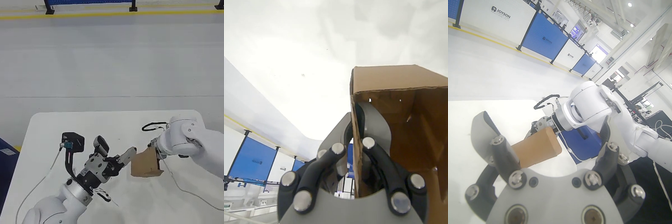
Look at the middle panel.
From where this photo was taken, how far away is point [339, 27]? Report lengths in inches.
The camera is 8.2 inches from point [339, 27].
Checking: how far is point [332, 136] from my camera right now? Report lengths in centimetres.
Close to 9.9 centimetres.
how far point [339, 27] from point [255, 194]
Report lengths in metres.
Just about 6.364 metres.
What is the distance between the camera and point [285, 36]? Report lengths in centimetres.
24.2 centimetres or so.
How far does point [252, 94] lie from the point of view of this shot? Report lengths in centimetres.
Close to 189.9 centimetres.
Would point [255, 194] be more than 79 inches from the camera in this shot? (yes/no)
Yes.
